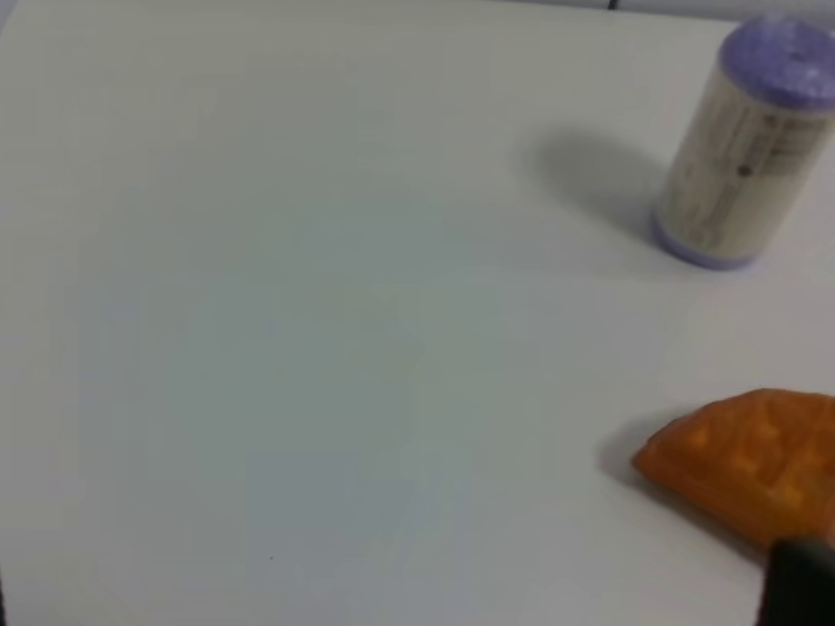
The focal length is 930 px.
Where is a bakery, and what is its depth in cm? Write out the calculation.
Pixel: (751, 457)
Endpoints: (732, 396), (732, 533)
Size in the image = 533 - 396 = 137 px
True size: about 6.2 cm
Distance = focal length * true size / size in the image = 930 * 6.2 / 137 = 42.1 cm
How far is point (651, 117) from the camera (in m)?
0.596
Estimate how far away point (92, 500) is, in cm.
41.6
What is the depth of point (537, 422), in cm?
44.8
